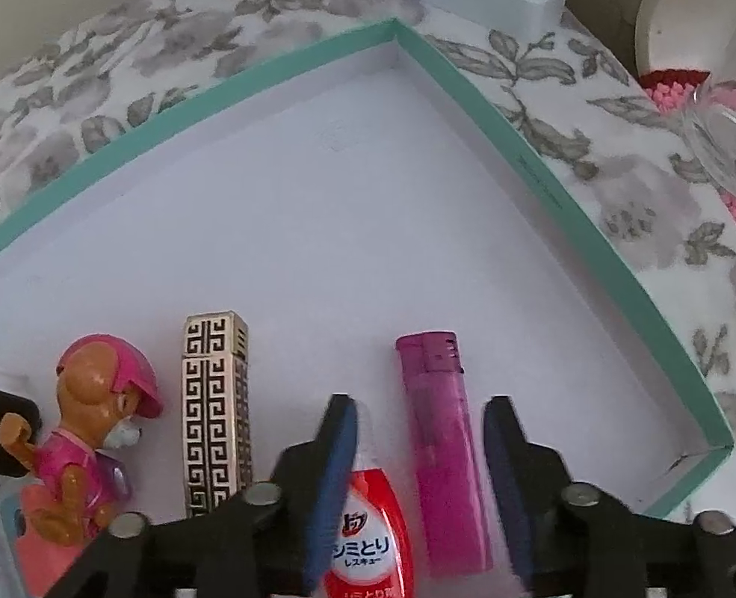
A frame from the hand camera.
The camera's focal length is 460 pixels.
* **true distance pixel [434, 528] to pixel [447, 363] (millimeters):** 53
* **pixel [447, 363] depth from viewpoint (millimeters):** 145
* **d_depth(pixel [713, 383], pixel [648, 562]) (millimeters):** 79
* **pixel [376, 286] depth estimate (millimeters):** 170
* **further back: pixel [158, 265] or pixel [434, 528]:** pixel [158, 265]
